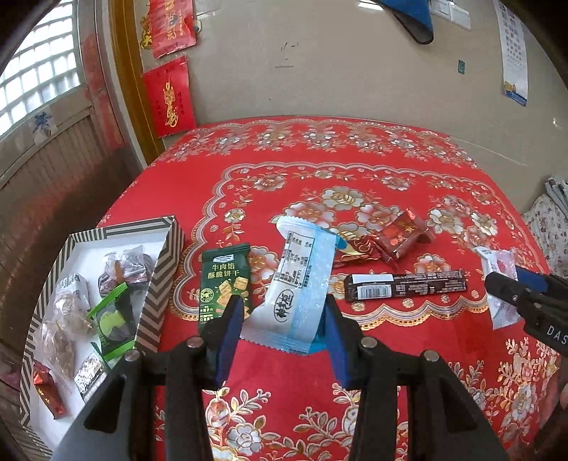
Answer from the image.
[INFO] distance between the striped box near (156, 287) and the red floral tablecloth near (355, 170): 13 inches
[INFO] the dark chocolate bar near (405, 285) observed depth: 7 inches
[INFO] distance camera to the beige wall near (319, 71): 18 inches
[INFO] range to pixel (370, 79): 17 inches
[INFO] d(the red-brown box near (405, 233), pixel (342, 111)): 20 inches
